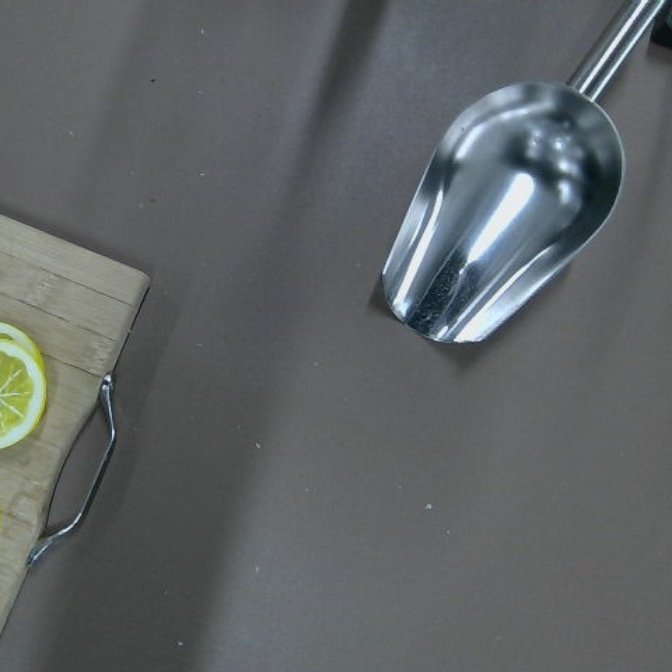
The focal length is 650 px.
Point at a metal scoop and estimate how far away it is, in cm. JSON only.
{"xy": [507, 212], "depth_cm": 35.4}
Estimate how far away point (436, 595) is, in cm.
36.3
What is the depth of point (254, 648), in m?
0.364
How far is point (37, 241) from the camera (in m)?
0.377
